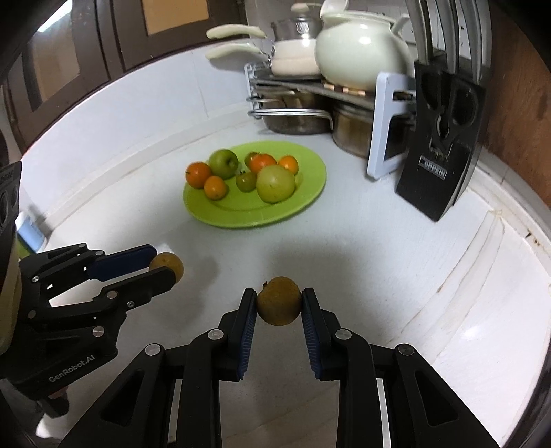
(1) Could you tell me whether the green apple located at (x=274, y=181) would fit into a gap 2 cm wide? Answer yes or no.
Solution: No.
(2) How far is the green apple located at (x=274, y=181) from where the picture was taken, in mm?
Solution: 250 mm.
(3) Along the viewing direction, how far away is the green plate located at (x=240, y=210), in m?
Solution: 0.274 m.
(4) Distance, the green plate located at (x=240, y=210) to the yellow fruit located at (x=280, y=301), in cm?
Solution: 18.7 cm.
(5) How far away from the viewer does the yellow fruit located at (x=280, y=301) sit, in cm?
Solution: 10.8 cm.
